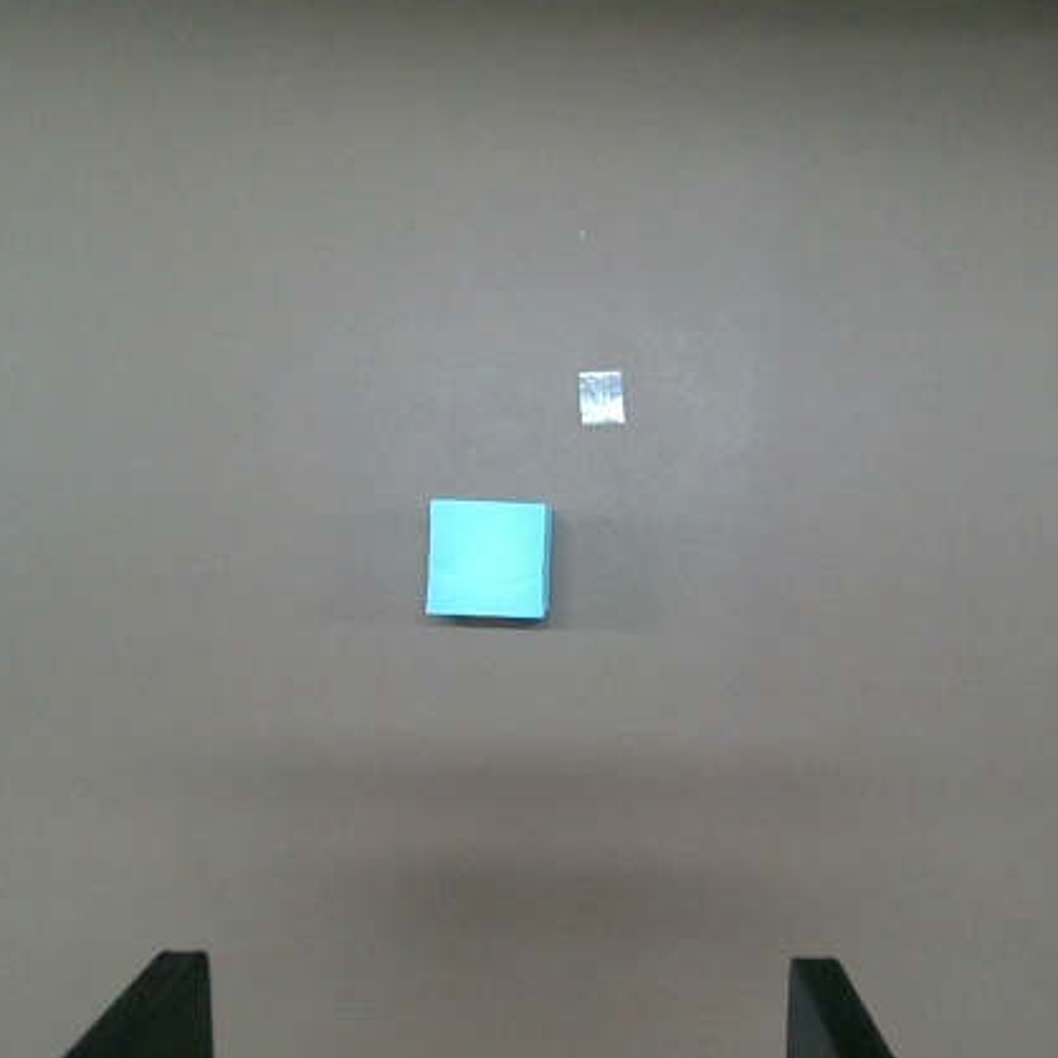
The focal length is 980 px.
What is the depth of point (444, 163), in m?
0.56
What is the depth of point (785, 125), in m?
0.56
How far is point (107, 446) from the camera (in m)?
0.57
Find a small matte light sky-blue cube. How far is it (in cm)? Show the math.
Location: (487, 545)
Opposite edges: (428, 556), (547, 561)
Size in pixels = sqrt((547 - 428)^2 + (561 - 556)^2) = 119 px
Actual size ≈ 6.3 cm
Distance from the camera = focal length * actual size / size in pixels = 980 * 6.3 / 119 = 51.9 cm
